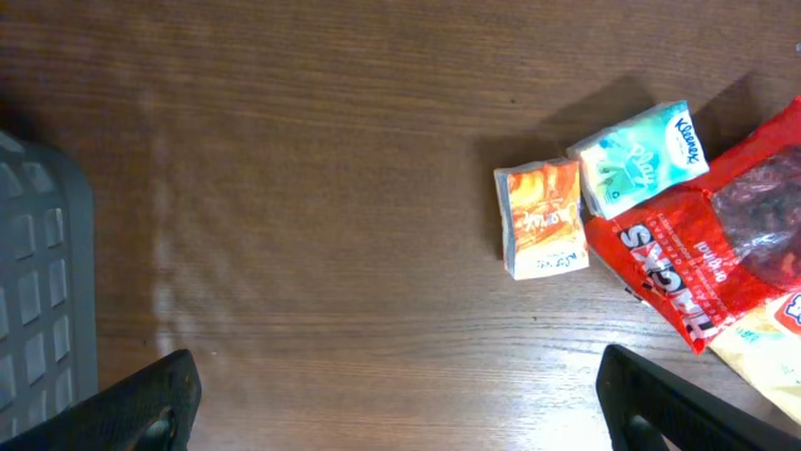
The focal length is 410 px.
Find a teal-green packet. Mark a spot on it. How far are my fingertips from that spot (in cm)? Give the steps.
Where the fingertips would meet: pixel (397, 370), depth: about 9.5 cm
Teal-green packet: pixel (641, 155), depth: about 26.1 cm
Forward = object depth - fingertip depth = 26.1 - 9.5 = 16.6 cm
Right of the fingertips: about 15.6 cm
Down from the fingertips: about -7.9 cm
Distance = sqrt(forward^2 + right^2 + down^2) = sqrt(16.6^2 + 15.6^2 + (-7.9)^2) = 24.1 cm
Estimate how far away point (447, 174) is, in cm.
28.8
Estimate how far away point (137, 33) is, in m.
0.261
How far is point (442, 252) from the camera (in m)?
0.300
